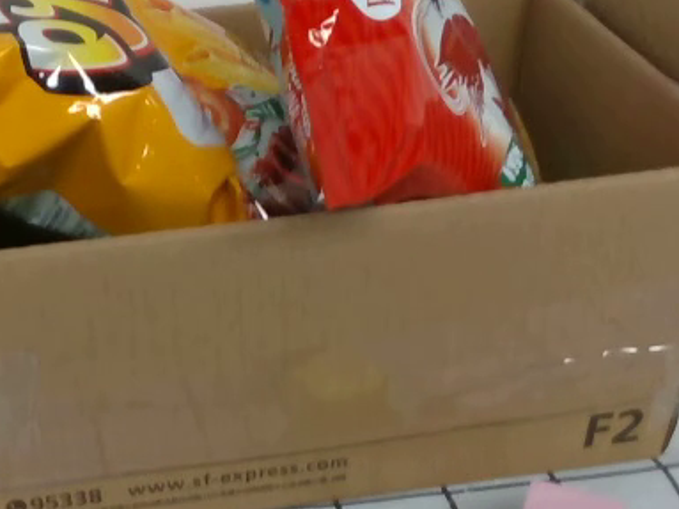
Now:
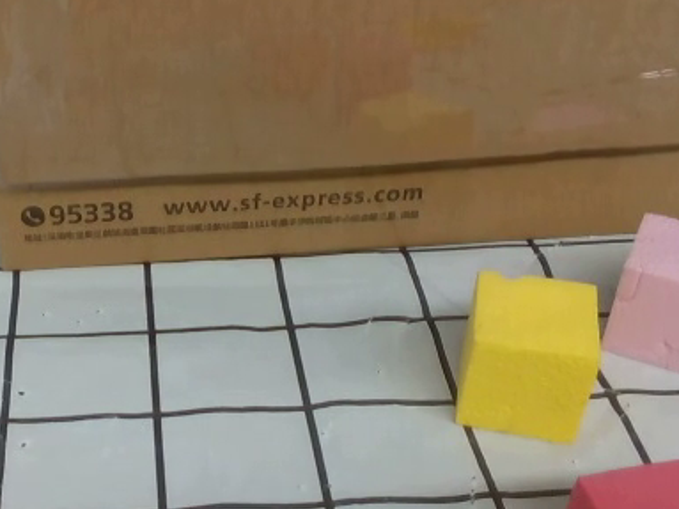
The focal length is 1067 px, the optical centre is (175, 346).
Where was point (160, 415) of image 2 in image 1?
out of view
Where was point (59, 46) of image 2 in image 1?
[32, 390]
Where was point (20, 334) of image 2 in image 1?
out of view
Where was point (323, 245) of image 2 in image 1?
[267, 506]
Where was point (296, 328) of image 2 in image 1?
out of view
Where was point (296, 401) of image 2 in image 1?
out of view
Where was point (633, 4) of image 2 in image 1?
[501, 321]
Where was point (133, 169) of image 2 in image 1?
[100, 467]
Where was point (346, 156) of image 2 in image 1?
[279, 442]
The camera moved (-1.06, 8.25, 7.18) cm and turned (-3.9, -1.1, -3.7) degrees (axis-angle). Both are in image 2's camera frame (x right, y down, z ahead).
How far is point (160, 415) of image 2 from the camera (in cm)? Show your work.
Same point in image 1: out of view, so can't triangulate
Depth by eye ≈ 35.5 cm
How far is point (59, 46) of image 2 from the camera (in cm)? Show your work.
Same point in image 1: (32, 390)
Lens distortion: small
Corrected for the turn = (32, 390) rotated by (3.9, 1.1, 3.7) degrees = (53, 309)
Disparity in y = 309 − 46 = 263 px
Pixels from centre = 309 − 346 = -37 px
Depth = (focal length × move down − pixels from centre × move ahead) / disparity = (1067 × 8.25 − (-37) × 7.18) / 263 = (8802.75 − (-265.66)) / 263 = 9068.41 / 263 = 34.5 cm
